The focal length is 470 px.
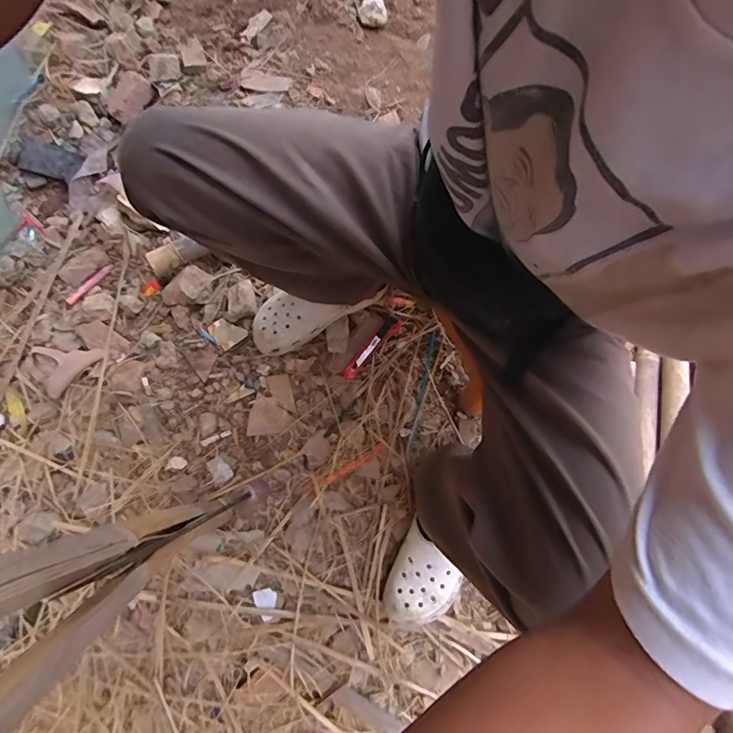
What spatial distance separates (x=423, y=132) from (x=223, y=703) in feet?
2.773

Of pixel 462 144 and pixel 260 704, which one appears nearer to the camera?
pixel 462 144

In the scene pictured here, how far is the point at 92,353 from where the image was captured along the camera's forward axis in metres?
0.809

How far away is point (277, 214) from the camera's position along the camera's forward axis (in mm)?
497

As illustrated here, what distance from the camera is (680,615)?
195 mm

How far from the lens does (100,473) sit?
0.779 metres

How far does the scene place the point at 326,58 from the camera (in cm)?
94.1

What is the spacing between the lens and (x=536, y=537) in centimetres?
38.7

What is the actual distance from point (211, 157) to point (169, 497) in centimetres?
57.0

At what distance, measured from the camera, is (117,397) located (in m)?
0.805

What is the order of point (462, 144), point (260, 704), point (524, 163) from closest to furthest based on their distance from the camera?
point (524, 163)
point (462, 144)
point (260, 704)

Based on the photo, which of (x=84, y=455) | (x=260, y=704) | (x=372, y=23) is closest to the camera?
(x=260, y=704)

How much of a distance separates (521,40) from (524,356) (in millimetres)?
289

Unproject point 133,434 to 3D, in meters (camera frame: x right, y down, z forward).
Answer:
(-0.398, 0.116, 0.804)

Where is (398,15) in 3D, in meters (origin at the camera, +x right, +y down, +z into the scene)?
(0.068, -0.739, 0.976)

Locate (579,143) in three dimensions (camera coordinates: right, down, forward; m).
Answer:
(0.104, -0.109, 0.226)

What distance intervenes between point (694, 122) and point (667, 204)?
0.038m

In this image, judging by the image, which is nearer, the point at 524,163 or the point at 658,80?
the point at 658,80

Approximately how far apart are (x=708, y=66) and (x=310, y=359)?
2.384 feet

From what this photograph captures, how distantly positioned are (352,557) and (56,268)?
2.379 ft

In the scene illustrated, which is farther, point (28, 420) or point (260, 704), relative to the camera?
point (28, 420)

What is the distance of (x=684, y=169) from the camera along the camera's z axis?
0.660 ft

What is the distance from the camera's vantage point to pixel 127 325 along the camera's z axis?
852mm
